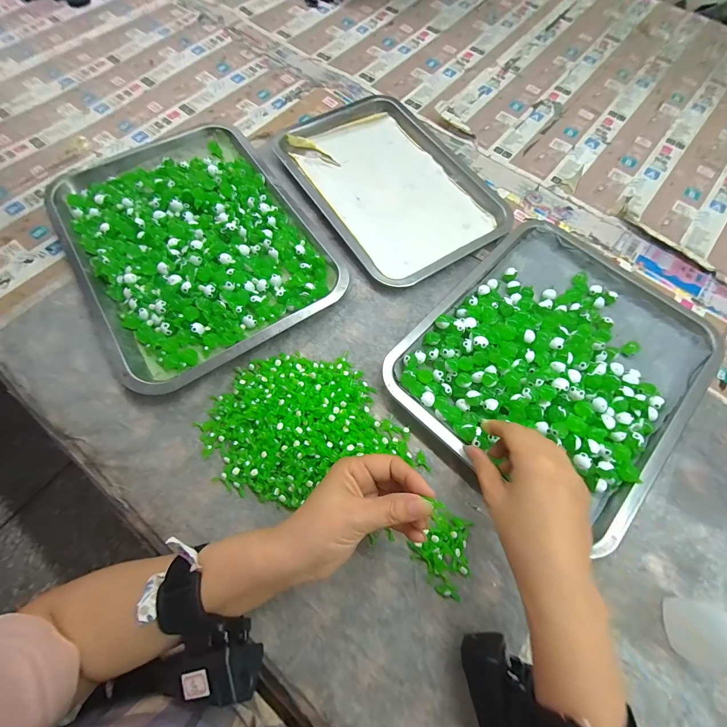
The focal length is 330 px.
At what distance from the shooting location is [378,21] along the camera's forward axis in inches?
23.83

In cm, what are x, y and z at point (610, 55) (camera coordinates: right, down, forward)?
(42.9, -53.7, 57.7)

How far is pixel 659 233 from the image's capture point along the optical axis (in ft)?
1.42

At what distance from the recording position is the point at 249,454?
314mm

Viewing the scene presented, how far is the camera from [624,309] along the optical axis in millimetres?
396

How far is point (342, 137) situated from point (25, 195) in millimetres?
434

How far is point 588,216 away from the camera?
45.0cm

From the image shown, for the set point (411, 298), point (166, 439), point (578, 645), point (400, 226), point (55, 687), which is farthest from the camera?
point (400, 226)

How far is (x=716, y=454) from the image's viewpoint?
1.111 ft

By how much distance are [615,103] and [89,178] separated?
790 millimetres

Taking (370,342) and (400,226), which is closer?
(370,342)

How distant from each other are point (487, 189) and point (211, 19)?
1.931 feet

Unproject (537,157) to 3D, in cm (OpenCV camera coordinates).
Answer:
(25.7, -30.4, 48.9)

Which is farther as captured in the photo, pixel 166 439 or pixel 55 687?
pixel 166 439

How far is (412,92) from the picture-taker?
536 mm

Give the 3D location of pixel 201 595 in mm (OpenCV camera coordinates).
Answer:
(-114, 164, 234)

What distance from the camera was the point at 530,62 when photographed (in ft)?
1.87

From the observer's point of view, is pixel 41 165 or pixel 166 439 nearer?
pixel 166 439

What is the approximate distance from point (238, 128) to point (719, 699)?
800 millimetres

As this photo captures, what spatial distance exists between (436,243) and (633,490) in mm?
337

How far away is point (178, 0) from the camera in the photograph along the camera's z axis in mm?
613

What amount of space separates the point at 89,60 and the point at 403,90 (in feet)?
1.70

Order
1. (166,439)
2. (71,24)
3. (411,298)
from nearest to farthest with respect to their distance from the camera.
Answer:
(166,439) < (411,298) < (71,24)
